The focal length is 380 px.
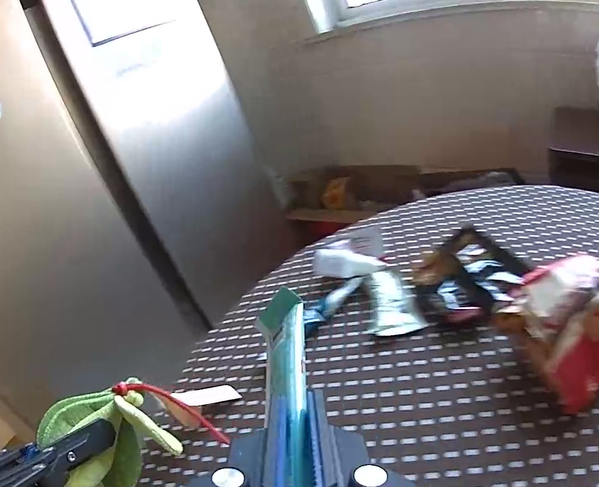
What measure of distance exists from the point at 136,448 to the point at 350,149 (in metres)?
1.35

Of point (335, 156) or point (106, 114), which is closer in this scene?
point (106, 114)

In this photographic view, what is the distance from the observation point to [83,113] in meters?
0.75

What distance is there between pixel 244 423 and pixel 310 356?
0.227 ft

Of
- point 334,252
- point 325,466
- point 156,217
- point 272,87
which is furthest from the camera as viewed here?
point 272,87

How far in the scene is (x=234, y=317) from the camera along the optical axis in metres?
0.34

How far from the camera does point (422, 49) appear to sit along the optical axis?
101.8 cm

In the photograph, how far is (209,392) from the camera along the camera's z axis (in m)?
0.25

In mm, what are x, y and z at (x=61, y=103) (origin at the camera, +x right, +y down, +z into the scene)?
(-533, -349, 692)

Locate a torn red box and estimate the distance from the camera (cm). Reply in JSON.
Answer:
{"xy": [587, 323], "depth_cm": 15.5}

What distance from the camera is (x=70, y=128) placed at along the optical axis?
0.72 meters

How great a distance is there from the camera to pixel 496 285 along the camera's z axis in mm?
246

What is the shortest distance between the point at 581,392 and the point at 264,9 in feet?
4.89

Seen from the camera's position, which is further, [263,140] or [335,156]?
[263,140]

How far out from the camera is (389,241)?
0.37m

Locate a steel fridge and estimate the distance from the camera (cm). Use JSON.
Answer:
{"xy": [106, 146], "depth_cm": 79.8}

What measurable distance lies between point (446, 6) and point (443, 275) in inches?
40.22

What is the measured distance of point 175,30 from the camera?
2.931 feet

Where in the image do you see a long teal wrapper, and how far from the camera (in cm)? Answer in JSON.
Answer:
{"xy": [289, 390], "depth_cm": 11.9}

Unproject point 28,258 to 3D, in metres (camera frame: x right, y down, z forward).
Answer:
(-0.596, 0.005, 0.671)
